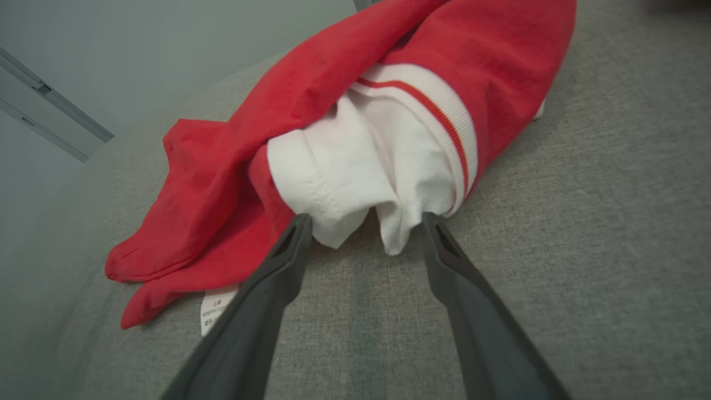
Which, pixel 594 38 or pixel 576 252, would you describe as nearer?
pixel 576 252

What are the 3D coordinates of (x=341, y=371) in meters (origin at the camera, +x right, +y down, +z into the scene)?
(-0.006, 0.062, 0.112)

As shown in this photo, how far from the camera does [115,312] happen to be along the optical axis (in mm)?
192

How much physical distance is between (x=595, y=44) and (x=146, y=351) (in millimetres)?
310

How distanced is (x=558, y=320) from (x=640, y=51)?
0.145 meters

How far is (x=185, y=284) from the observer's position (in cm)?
16.1

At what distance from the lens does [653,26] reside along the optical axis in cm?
13.3

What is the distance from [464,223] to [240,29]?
70.0 centimetres

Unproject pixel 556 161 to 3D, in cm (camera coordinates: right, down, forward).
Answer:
(8.6, -2.5, 11.7)

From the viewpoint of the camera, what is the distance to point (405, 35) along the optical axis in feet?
0.416

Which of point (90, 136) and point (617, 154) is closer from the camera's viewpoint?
point (617, 154)

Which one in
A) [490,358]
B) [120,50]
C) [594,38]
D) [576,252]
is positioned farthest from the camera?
[120,50]

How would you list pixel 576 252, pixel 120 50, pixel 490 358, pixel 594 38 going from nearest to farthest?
pixel 490 358, pixel 576 252, pixel 594 38, pixel 120 50

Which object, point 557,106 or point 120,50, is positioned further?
point 120,50

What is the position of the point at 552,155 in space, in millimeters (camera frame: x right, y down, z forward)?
(87, -29, 119)

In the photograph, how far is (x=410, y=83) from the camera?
0.109 m

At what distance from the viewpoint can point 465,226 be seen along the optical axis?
4.68 inches

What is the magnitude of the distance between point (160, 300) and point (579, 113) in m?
0.249

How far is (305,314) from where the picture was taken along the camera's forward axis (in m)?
0.129

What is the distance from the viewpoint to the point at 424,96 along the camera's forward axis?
0.105 metres

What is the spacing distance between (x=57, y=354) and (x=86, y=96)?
84.8cm

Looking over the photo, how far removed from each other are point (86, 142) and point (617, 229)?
1156mm

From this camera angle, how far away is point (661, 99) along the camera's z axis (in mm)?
113
